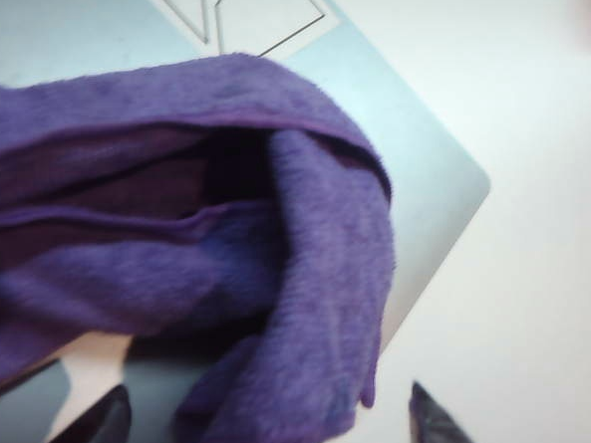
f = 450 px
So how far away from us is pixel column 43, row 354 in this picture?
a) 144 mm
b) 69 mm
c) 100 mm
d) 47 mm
a

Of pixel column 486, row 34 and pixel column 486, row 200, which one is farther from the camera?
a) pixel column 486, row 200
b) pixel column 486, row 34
b

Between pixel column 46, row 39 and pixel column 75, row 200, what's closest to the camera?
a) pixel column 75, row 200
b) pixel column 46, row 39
a

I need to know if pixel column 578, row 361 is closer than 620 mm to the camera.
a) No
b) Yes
b

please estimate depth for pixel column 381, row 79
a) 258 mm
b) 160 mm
a

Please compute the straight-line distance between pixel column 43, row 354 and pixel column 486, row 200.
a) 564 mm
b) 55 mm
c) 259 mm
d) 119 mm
c

